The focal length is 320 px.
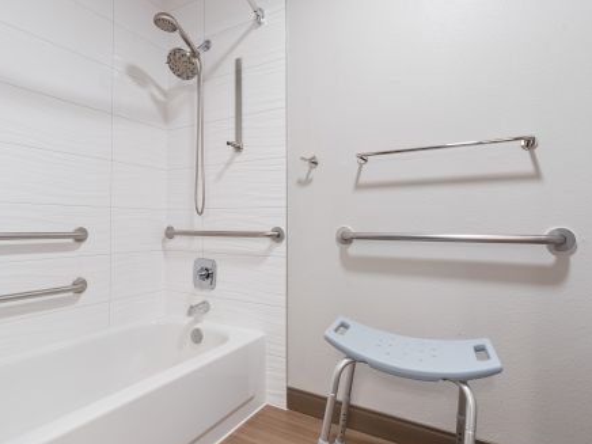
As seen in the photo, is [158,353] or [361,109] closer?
[361,109]

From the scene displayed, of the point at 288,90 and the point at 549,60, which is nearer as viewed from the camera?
the point at 549,60

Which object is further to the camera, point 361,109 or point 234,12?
point 234,12

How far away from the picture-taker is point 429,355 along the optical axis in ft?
2.97

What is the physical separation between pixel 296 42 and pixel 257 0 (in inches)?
11.9

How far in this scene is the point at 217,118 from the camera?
1.49 meters

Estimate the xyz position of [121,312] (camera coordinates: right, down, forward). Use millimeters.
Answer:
(-820, 425, 1389)

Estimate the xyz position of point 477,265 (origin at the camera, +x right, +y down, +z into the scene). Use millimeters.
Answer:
(563, 138, 1062)

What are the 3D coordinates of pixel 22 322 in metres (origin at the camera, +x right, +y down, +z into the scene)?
(-0.99, 0.36, 1.04)

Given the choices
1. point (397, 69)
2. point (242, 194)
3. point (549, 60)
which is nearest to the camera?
point (549, 60)

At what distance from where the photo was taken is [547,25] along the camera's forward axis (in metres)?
1.00

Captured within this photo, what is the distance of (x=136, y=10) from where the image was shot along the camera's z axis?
4.85 ft

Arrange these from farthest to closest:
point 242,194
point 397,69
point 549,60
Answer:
1. point 242,194
2. point 397,69
3. point 549,60

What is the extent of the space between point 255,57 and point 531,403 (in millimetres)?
1596

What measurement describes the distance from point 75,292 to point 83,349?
0.23 meters

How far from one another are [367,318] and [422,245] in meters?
0.33

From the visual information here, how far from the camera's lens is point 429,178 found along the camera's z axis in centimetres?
113

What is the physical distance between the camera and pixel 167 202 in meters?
1.63

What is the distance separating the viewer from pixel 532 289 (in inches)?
39.5

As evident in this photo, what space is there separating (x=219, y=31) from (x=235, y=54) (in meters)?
0.17

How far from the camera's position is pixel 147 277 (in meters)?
1.51

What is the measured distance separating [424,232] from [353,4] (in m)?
0.90

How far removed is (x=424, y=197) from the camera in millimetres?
1132
